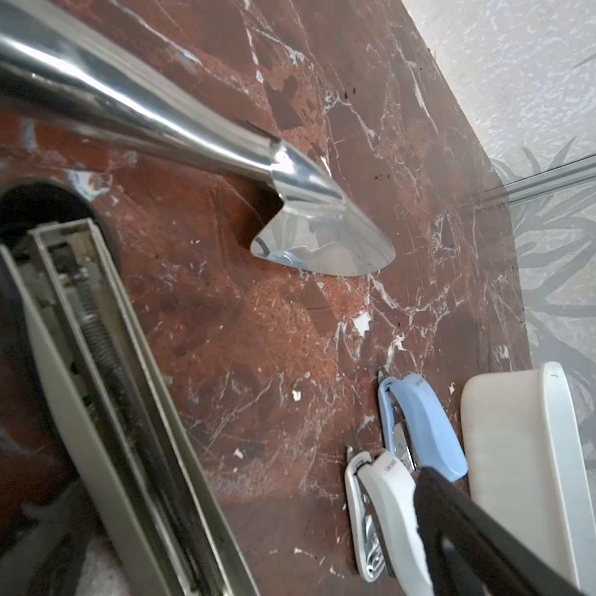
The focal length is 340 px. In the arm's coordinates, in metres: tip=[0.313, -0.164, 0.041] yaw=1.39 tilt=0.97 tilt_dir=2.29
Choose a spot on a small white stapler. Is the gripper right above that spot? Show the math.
Small white stapler: pixel (390, 490)
Spot straight below the gripper: (182, 468)
Offset right in the image ≈ 0.100 m
Offset up in the image ≈ -0.020 m
Image right, in the arm's axes = (cos(yaw), sin(yaw)) = (cos(1.39), sin(1.39)) = (0.180, 0.984)
Image up, in the arm's axes = (-sin(yaw), cos(yaw)) = (-0.984, 0.180)
Move = offset right × image right + offset up × image up = 0.100 × (0.180, 0.984) + (-0.020) × (-0.984, 0.180) = (0.038, 0.095) m
New position = tip + move = (0.313, -0.164) + (0.038, 0.095) = (0.351, -0.069) m
Length of the move = √(0.038² + 0.095²) = 0.102 m
Lined up (within 0.02 m)? 0.102 ≥ 0.02, so no
